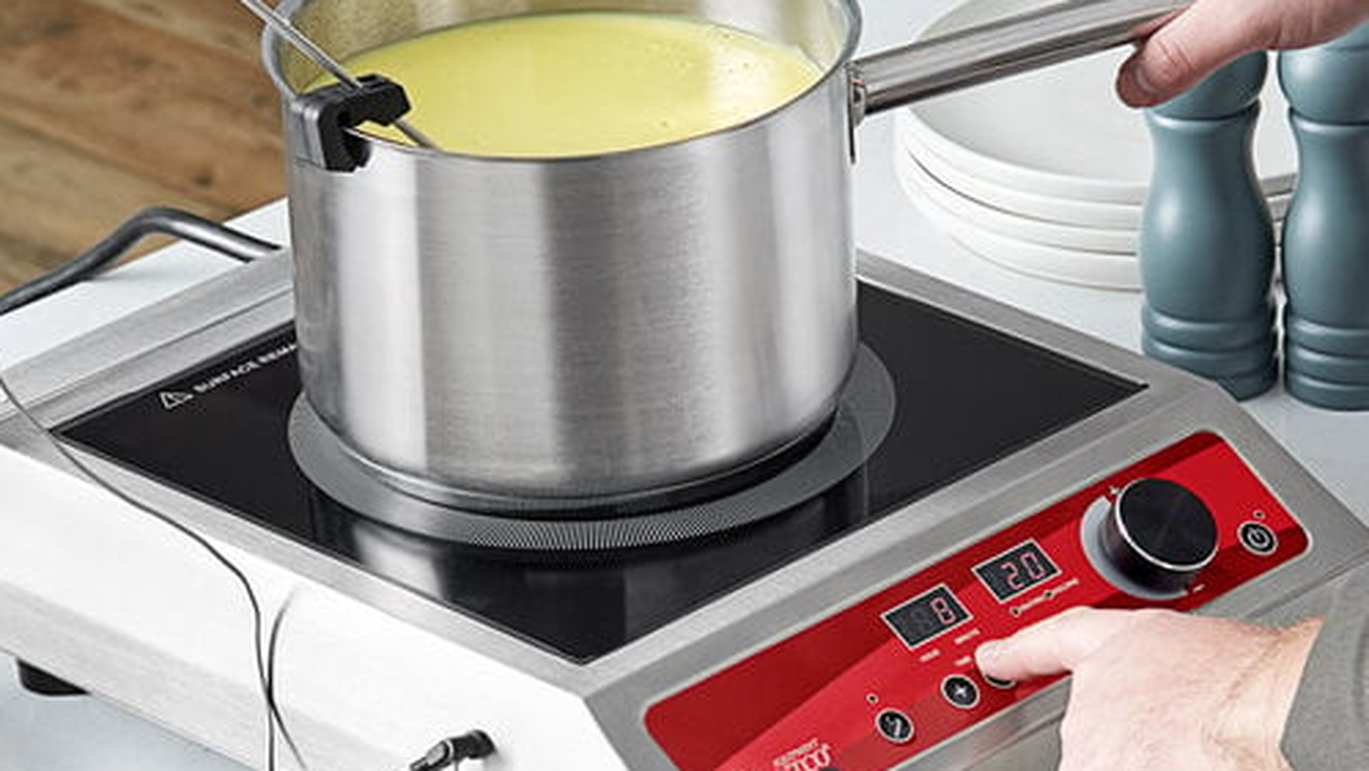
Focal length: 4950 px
Can you tell whether the blue pepper grinder @ (1211, 237) is broader than 0.03 m?
1. Yes
2. No
=> 1
What depth does the camera see the stainless steel saucepan @ (621, 240) at?
1. 1.71 m
2. 0.85 m
=> 1
How far into the scene is the cord plug @ (440, 761), counting from the camera?
1. 0.42 m
2. 0.85 m
3. 1.72 m
=> 3
In this picture, how far from the camera is the blue pepper grinder @ (1211, 237)?
1. 4.32 m
2. 2.02 m
=> 2
